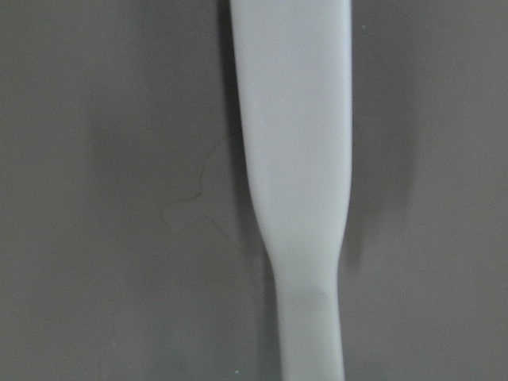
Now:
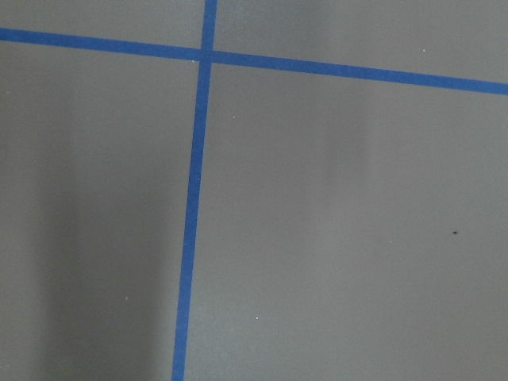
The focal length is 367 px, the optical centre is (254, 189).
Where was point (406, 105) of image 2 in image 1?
out of view
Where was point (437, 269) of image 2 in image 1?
out of view
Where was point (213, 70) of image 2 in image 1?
out of view
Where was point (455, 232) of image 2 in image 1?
out of view
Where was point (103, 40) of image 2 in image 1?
out of view
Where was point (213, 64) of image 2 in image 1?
out of view
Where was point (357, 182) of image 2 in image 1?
out of view
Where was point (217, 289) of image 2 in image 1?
out of view
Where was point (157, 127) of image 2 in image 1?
out of view
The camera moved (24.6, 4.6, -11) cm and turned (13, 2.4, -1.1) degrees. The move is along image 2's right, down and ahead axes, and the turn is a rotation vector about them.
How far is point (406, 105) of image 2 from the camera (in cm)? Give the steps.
Same point in image 1: out of view, so can't triangulate
Depth ≈ 32.3 cm
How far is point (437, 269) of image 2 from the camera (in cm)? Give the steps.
Same point in image 1: out of view, so can't triangulate
Depth ≈ 32.9 cm
